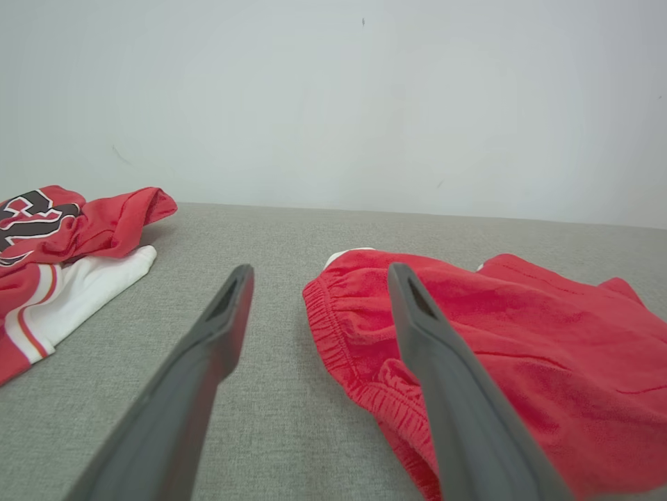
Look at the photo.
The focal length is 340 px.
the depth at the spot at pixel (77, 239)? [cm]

25.3 cm

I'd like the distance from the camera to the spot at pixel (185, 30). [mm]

462 mm

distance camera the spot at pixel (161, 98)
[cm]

49.8 cm

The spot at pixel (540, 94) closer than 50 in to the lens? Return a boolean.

true

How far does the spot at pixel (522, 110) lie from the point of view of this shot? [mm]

570 mm

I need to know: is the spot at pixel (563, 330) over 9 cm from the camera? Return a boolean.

true

